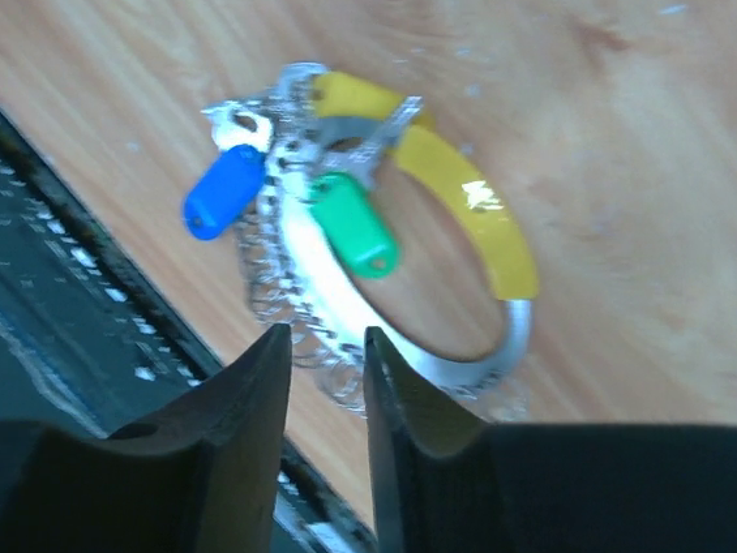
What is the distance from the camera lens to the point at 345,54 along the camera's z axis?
18.9 centimetres

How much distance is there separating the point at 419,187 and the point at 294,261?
2.40 inches

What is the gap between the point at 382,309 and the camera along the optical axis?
21.9cm

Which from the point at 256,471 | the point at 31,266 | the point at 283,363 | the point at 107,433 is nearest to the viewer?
the point at 256,471

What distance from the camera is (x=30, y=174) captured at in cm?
22.7

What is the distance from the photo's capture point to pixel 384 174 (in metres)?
0.201

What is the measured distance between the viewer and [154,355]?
24.5cm

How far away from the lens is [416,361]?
0.727ft

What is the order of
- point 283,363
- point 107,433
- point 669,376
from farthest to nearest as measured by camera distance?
point 107,433 > point 669,376 > point 283,363

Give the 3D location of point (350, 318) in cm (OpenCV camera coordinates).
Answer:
(-0.8, 1.8, 21.9)

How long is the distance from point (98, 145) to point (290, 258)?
0.320ft

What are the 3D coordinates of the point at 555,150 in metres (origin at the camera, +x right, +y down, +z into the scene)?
(0.069, -0.047, 0.189)

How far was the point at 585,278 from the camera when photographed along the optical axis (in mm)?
202

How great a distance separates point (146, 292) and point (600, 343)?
202 mm

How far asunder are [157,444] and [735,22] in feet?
0.687

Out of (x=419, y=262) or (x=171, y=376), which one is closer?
(x=419, y=262)

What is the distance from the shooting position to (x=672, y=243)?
193 mm

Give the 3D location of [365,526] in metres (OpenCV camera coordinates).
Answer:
(-0.001, 0.128, 0.259)

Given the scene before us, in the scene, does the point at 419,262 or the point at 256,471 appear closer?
the point at 256,471

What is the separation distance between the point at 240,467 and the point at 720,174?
0.191 metres

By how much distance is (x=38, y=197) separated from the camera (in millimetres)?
230

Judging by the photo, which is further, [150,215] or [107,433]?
[107,433]

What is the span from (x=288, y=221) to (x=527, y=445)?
184 mm
